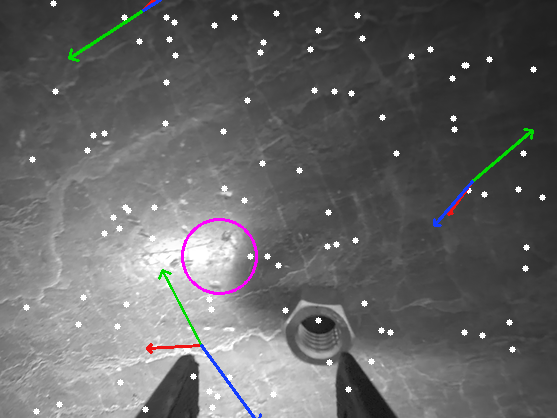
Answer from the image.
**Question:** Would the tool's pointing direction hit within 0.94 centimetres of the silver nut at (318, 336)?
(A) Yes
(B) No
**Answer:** (B)

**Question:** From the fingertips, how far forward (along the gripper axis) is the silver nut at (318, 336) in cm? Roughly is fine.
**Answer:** 2 centimetres.

